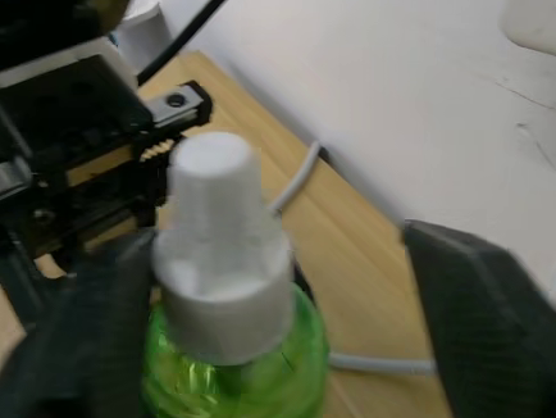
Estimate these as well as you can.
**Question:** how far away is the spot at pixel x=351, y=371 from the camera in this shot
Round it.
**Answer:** Around 27 centimeters.

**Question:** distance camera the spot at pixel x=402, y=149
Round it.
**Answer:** Around 32 centimeters.

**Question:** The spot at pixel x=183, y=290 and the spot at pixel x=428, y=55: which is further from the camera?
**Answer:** The spot at pixel x=428, y=55.

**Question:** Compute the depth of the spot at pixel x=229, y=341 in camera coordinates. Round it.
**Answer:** Around 9 centimeters.

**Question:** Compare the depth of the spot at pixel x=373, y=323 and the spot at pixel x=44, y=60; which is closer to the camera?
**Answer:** The spot at pixel x=44, y=60.

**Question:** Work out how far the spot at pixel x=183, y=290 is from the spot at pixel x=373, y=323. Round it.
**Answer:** Around 22 centimeters.

